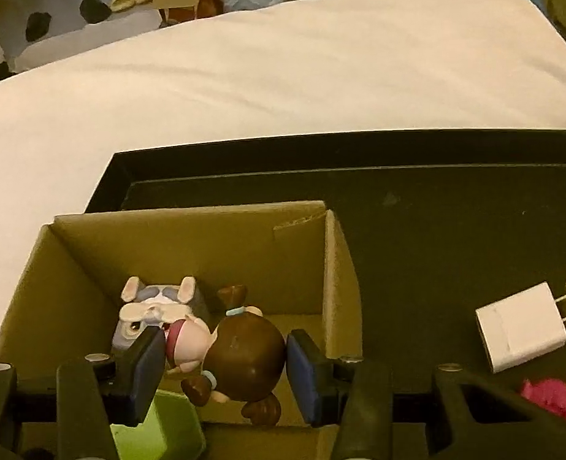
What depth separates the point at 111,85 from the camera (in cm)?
47.3

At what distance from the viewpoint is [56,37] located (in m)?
1.608

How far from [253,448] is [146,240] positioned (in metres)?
0.121

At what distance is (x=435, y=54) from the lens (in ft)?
1.315

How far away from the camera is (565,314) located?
227mm

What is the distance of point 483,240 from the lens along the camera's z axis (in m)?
0.281

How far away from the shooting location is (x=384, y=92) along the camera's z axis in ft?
1.250

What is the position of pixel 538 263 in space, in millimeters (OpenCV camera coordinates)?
(165, 21, 263)

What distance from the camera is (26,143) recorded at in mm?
443

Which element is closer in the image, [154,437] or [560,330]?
[154,437]

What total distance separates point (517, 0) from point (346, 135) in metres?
0.327

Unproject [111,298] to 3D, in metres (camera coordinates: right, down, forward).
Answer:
(-0.105, 0.043, 0.268)

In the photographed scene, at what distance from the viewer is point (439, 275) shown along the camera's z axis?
27.2 cm

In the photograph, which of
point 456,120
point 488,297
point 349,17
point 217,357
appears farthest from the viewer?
point 349,17

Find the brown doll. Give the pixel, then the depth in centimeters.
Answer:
[244,357], 12.7 centimeters

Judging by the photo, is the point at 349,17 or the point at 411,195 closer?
the point at 411,195

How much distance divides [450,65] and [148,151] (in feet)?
0.918

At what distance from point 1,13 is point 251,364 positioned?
2852 mm
